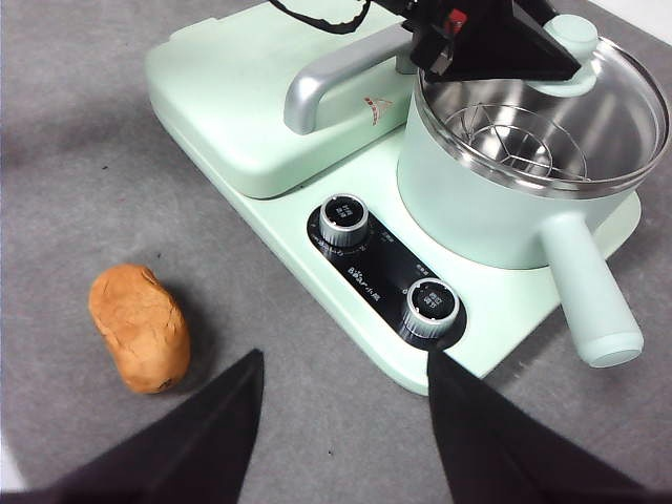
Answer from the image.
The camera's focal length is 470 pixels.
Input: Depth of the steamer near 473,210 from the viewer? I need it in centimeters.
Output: 29.5 cm
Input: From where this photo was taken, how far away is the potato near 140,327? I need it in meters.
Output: 0.301 m
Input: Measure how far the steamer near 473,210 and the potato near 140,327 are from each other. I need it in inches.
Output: 8.7 in
